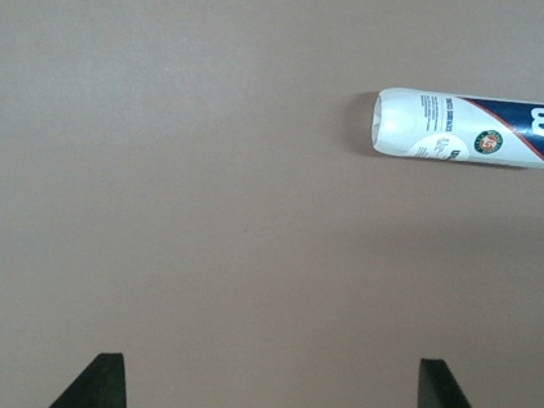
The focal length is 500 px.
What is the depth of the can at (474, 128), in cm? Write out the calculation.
Actual size ≈ 6.9 cm
Endpoints: (471, 161), (478, 97)
Apparent size = √((478 - 471)² + (161 - 97)²) = 64 px
Distance = focal length · actual size / apparent size = 500 · 6.9 / 64 = 53.9 cm
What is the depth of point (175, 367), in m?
0.654
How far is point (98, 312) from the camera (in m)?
0.640
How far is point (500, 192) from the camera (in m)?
0.616
